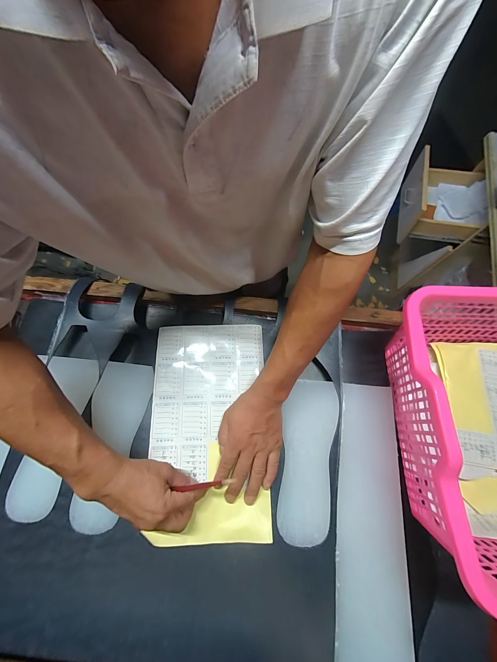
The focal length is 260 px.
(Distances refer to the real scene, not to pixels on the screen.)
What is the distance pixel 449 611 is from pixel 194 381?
52.0 centimetres

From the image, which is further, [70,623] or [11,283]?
[70,623]

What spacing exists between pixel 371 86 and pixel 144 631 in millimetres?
677

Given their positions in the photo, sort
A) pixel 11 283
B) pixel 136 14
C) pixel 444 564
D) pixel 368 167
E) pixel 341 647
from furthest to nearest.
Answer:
pixel 444 564 → pixel 341 647 → pixel 11 283 → pixel 368 167 → pixel 136 14

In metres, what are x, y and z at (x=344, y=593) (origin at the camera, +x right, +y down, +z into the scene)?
(0.138, 0.378, 0.371)

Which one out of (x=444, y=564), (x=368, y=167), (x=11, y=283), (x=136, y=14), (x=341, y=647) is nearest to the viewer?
(x=136, y=14)

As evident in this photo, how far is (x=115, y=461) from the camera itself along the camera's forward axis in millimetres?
335

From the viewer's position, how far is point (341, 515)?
400 mm

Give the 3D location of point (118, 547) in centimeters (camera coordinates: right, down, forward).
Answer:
(-19.9, 33.3, 39.6)

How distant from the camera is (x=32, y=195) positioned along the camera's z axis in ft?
0.68

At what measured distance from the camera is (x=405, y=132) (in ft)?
0.71

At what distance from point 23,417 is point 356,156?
43.1 cm

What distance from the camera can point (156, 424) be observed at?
0.45 metres

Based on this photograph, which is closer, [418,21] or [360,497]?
[418,21]

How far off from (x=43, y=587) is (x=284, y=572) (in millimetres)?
355

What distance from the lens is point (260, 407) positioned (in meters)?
0.40

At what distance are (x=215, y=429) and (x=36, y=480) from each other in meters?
0.30

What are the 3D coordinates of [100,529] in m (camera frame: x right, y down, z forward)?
(-0.231, 0.310, 0.402)

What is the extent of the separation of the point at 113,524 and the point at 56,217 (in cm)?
44.2

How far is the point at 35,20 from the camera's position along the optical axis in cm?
12.9

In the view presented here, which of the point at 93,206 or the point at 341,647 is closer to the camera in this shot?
the point at 93,206

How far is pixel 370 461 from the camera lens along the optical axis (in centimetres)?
42.4

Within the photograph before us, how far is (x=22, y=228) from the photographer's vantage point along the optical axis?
23.3 centimetres
